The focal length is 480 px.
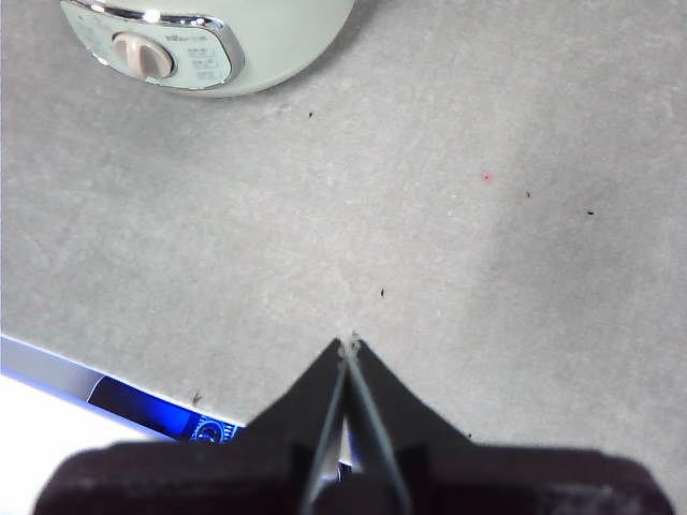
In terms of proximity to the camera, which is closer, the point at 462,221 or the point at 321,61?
the point at 462,221

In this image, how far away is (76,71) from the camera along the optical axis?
0.426m

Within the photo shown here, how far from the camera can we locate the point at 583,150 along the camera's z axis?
41.9 centimetres

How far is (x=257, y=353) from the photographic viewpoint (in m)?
0.380

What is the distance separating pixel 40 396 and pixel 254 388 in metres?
0.163

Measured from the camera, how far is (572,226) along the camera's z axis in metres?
0.405

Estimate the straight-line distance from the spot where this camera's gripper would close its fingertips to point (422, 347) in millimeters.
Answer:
260

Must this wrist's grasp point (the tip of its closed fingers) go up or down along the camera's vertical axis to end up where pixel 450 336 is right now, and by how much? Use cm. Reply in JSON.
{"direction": "down", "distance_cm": 3.8}

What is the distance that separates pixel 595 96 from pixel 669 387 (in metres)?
0.252

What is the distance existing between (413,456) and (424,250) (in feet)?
1.119

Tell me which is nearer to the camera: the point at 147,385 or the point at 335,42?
the point at 147,385

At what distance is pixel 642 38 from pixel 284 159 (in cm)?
34.5

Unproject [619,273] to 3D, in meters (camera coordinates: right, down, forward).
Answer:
(0.219, 0.014, 0.398)

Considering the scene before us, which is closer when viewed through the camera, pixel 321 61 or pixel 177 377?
pixel 177 377

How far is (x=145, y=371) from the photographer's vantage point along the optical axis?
375mm

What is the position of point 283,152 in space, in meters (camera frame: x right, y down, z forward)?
(-0.059, -0.089, 0.416)

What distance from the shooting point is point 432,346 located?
38.4 centimetres

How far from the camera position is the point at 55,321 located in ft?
1.250

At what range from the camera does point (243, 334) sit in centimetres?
38.3

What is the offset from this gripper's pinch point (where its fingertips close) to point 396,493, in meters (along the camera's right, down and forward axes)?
(0.007, 0.009, -0.062)

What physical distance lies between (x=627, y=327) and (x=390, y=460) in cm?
37.9

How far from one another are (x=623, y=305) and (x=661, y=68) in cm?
22.3

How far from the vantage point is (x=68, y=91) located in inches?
16.59

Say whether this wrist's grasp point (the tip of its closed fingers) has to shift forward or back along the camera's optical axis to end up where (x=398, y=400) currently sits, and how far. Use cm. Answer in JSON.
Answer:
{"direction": "back", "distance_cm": 4.0}

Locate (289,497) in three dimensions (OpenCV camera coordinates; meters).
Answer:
(-0.007, 0.028, 0.057)
